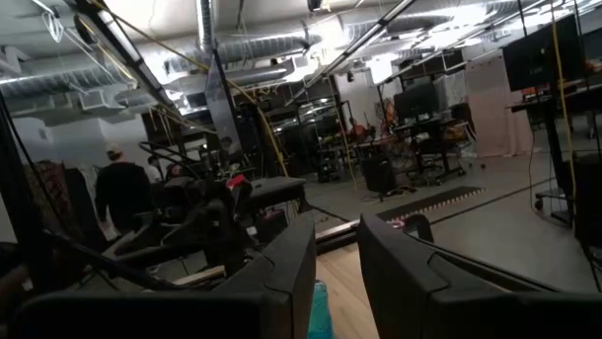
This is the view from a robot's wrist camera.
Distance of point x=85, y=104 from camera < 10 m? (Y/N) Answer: Y
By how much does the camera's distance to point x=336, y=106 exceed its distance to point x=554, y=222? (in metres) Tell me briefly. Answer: 3.36 m behind.
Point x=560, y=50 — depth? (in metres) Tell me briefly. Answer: Looks like 2.20 m.
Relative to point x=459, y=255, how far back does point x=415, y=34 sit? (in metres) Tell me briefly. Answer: By about 4.96 m.
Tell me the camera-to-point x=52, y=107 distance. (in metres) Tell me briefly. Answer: 4.92 m.
